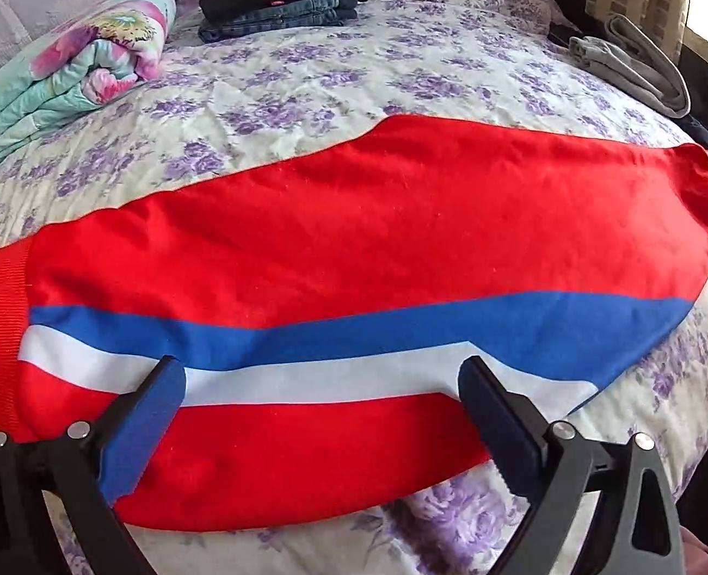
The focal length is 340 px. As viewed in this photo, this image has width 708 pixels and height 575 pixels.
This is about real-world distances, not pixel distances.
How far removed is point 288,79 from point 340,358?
288 millimetres

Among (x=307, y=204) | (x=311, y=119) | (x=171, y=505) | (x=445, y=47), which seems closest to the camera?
(x=171, y=505)

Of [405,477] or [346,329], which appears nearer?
[405,477]

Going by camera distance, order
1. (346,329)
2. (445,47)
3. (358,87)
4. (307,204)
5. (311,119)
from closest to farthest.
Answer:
(346,329) → (307,204) → (311,119) → (358,87) → (445,47)

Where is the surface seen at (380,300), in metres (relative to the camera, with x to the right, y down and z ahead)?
(0.011, 0.005, 0.145)

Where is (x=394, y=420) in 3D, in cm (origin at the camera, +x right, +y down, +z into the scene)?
(1.5, 4.7, 11.2)

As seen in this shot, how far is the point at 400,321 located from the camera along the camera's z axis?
14.0 centimetres

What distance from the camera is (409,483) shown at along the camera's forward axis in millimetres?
99

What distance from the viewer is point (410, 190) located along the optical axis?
0.18m

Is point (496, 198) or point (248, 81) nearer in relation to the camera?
point (496, 198)

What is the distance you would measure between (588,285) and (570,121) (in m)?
0.21

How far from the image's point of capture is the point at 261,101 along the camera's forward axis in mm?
255

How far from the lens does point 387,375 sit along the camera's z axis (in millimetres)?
124

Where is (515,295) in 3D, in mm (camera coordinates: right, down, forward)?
(77, 5, 146)

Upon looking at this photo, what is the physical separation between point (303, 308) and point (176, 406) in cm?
6.4

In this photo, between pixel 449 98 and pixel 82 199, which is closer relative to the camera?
pixel 82 199

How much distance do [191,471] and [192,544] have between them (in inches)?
1.13

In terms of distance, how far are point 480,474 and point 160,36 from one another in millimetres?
528

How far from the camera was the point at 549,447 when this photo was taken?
2.67 inches

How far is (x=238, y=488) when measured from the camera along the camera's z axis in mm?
89

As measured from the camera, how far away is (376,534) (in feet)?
0.30

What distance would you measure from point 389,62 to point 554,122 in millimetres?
187

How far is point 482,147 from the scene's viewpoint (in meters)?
0.19
